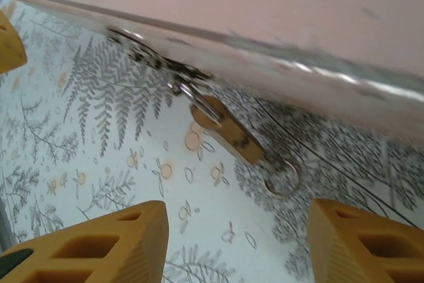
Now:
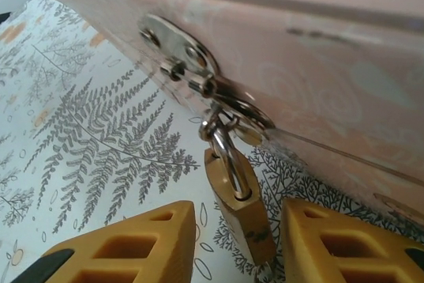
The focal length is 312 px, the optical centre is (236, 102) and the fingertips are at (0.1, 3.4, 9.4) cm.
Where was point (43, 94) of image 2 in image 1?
[56, 60]
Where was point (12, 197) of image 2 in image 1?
[61, 142]
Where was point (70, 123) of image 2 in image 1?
[87, 77]
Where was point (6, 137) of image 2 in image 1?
[39, 101]
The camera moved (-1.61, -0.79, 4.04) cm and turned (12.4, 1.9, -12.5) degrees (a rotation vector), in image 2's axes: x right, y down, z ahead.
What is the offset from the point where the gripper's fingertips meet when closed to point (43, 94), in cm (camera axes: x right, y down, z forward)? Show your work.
Same point in image 1: (56, 60)
Lens distortion: small
Without the rotation = (56, 60) rotated by (-12.4, -1.9, 12.5) degrees = (52, 88)
Parallax in x = 52 - 43 = 9 px, too small to triangulate
Estimated depth ≈ 26.5 cm
Right of the camera ≈ -16.6 cm
Down from the camera ≈ -0.7 cm
Offset = (right, down, depth) - fingertips = (-16.6, -0.7, 26.5) - (0.1, 3.4, 9.4) = (-16.7, -4.1, 17.1) cm
Between the fingers? no
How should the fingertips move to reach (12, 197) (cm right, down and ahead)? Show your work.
Same point in image 1: (61, 142)
Lens distortion: small
Without the rotation = (61, 142) rotated by (-12.4, -1.9, 12.5) degrees = (27, 171)
Parallax in y = 171 - 197 = -26 px
Pixels from centre = 171 - 102 = 69 px
Depth = (focal length · move down - pixels from centre · move ahead) / parallax = (312 · (-0.79) - 69 · 4.04) / (-26) = (-246.48 - 278.76) / (-26) = -525.24 / (-26) = 20.2 cm
Right of the camera ≈ -14.7 cm
Down from the camera ≈ 6.2 cm
Offset = (right, down, depth) - fingertips = (-14.7, 6.2, 20.2) - (0.1, 3.4, 9.4) = (-14.8, 2.8, 10.8) cm
Between the fingers? no
